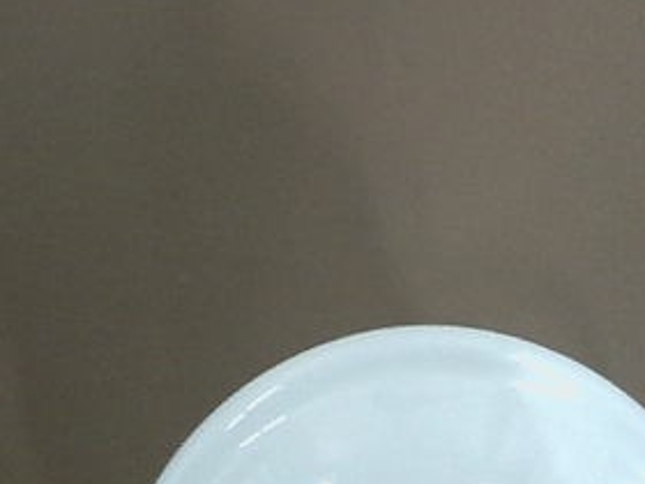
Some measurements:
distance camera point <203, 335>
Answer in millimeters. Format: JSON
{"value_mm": 323}
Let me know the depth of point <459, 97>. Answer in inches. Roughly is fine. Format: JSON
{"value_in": 12}
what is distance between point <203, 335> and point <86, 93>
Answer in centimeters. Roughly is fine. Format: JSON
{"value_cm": 8}
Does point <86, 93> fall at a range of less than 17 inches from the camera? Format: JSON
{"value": true}
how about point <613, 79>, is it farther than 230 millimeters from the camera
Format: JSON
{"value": true}
